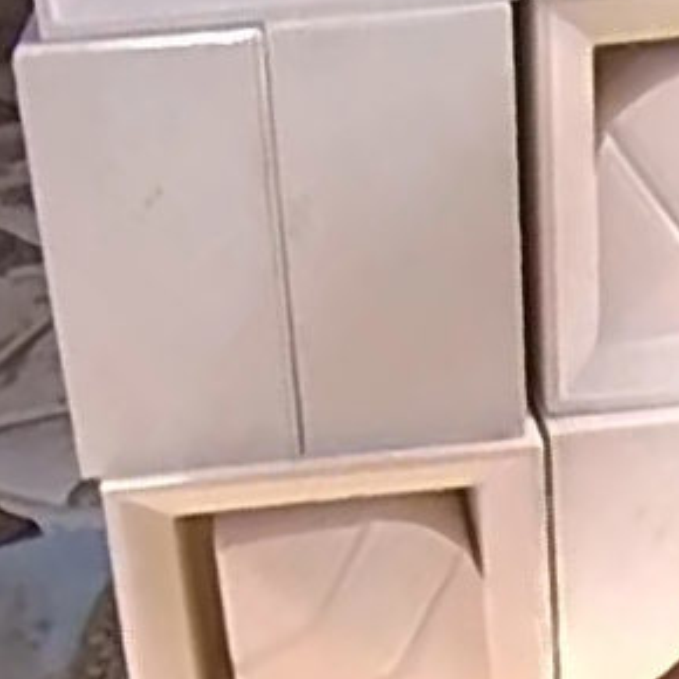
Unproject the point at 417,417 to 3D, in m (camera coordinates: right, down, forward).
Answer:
(0.036, 0.035, 0.705)

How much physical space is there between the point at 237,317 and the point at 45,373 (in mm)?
649

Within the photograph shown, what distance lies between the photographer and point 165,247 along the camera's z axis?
2.146 feet

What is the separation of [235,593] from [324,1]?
28.9 cm

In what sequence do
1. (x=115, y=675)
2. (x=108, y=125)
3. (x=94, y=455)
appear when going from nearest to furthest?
(x=108, y=125) < (x=94, y=455) < (x=115, y=675)

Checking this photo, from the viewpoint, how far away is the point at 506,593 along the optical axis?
0.760 m

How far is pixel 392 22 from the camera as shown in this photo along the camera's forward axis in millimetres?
630

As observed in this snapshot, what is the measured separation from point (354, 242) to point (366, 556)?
16.6 cm

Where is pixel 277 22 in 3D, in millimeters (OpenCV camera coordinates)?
(-25, -130, 625)

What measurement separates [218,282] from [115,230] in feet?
0.166

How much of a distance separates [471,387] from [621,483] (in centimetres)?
9.2

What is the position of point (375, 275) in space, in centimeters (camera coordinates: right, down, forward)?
(1.6, -2.8, 67.8)

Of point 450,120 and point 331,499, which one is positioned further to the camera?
point 331,499

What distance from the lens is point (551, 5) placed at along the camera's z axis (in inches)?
25.02

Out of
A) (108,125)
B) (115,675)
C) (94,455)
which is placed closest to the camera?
(108,125)

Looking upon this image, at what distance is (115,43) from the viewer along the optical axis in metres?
0.612

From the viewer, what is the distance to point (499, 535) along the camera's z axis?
2.439ft

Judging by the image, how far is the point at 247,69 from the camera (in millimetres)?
627

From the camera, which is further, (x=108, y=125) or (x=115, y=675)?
(x=115, y=675)

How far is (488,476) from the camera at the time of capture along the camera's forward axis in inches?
28.43

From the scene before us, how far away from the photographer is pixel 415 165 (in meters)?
0.660

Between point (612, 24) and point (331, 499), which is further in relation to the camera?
point (331, 499)

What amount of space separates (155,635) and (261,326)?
0.168 metres
